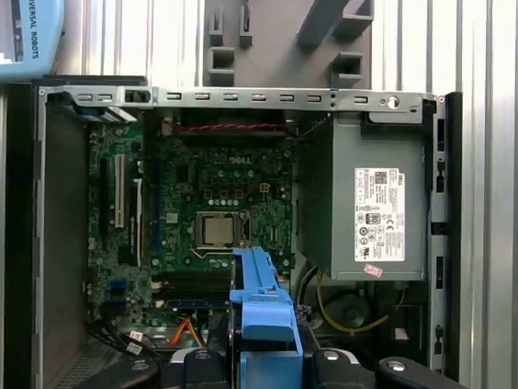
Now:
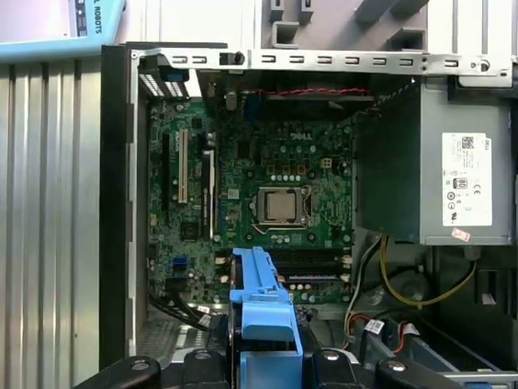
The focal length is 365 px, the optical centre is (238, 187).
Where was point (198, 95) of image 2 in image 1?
[135, 120]
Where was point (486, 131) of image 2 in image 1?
[399, 167]
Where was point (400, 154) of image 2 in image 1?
[321, 186]
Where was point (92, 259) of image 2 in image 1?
hidden
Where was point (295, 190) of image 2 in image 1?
[233, 215]
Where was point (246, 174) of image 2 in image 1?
[185, 198]
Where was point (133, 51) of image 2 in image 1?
[41, 88]
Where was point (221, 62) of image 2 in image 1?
[127, 100]
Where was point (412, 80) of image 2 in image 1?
[328, 114]
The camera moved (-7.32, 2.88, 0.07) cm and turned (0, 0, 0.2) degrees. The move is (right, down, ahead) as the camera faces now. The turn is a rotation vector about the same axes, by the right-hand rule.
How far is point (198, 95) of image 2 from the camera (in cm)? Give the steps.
Same point in image 1: (135, 120)
Lens distortion: small
Without the rotation = (135, 120) rotated by (0, 0, -0.2) degrees = (135, 120)
Disparity in x = 135 - 198 = -63 px
Pixels from centre = 135 - 238 = -103 px
Depth = (focal length * move right - pixels from centre * move ahead) / disparity = (365 * (-7.32) - (-103) * 0.07) / (-63) = (-2671.8 - (-7.21)) / (-63) = -2664.59 / (-63) = 42.3 cm
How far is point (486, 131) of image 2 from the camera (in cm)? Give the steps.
Same point in image 1: (399, 167)
Lens distortion: small
Without the rotation = (399, 167) rotated by (0, 0, -0.2) degrees = (399, 166)
Disparity in x = 399 - 486 = -87 px
Pixels from centre = 399 - 238 = 161 px
Depth = (focal length * move right - pixels from centre * move ahead) / disparity = (365 * (-7.32) - 161 * 0.07) / (-87) = (-2671.8 - 11.27) / (-87) = -2683.07 / (-87) = 30.8 cm
